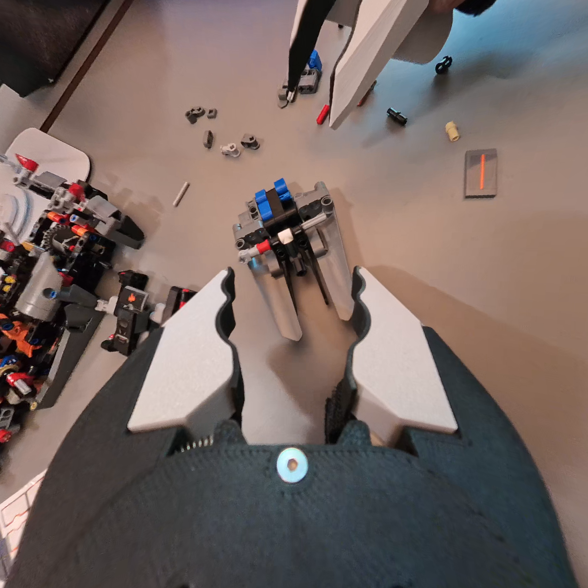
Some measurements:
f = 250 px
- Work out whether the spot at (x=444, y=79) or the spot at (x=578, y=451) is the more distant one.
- The spot at (x=444, y=79).
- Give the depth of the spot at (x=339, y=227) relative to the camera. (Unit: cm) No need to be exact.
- 17 cm.
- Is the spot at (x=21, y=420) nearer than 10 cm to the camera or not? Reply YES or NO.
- NO.
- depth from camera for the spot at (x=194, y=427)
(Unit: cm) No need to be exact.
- 6 cm.
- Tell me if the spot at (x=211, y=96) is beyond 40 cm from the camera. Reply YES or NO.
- NO.
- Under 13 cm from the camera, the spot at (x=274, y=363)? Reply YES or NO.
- NO.
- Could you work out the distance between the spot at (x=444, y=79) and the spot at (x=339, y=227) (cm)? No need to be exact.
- 13 cm.
